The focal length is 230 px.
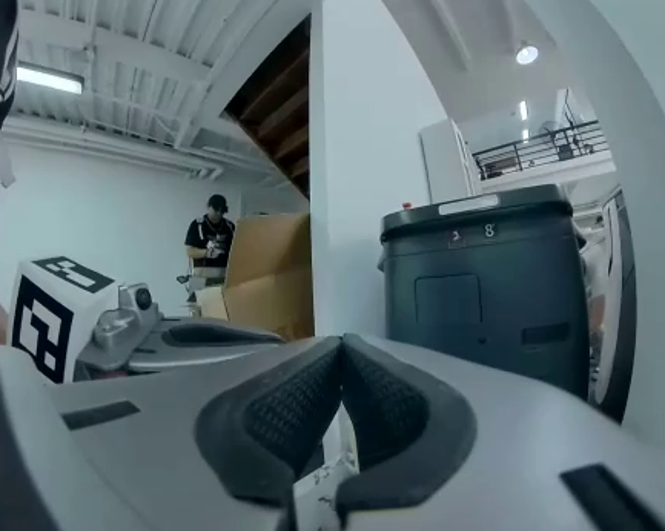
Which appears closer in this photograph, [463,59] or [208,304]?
[208,304]

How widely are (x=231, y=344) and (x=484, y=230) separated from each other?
54.0 cm

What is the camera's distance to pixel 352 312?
815 mm

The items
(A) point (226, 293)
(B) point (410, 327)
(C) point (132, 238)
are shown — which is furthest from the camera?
(C) point (132, 238)

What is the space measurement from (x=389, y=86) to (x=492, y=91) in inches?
207.67

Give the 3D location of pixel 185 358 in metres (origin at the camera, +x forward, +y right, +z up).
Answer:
(0.132, -0.091, -0.061)

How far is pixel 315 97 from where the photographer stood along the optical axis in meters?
0.798

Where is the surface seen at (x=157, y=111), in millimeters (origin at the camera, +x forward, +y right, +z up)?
(1820, -1955, 1561)

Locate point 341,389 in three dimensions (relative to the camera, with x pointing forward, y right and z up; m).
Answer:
(0.115, 0.004, -0.063)

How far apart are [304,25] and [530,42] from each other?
5489mm

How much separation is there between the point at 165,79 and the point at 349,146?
2097 mm

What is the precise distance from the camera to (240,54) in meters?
1.137

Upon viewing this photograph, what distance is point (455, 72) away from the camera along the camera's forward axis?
12.600 ft

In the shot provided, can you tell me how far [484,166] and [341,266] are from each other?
20.664ft

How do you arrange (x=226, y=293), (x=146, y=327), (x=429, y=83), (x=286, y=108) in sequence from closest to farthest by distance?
(x=146, y=327), (x=226, y=293), (x=286, y=108), (x=429, y=83)

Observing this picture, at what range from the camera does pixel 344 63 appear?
2.854 ft

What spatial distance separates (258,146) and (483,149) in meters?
5.850

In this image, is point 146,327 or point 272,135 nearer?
point 146,327

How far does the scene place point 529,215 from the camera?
1.346 feet

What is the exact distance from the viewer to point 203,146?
241.1 centimetres

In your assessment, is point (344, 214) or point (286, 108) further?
point (286, 108)

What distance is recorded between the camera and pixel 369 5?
1.188 meters

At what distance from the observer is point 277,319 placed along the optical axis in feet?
2.880
